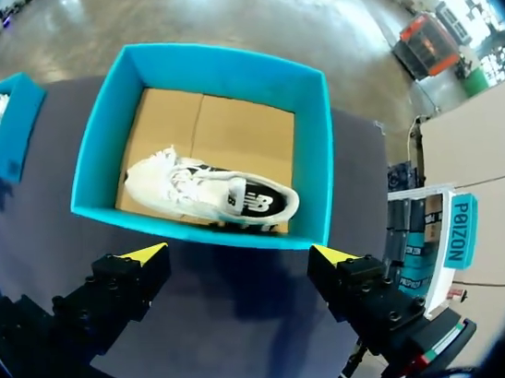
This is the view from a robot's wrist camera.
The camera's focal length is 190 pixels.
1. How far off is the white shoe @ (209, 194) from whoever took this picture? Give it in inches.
~10.4in.
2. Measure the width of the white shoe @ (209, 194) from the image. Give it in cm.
~8.0cm.
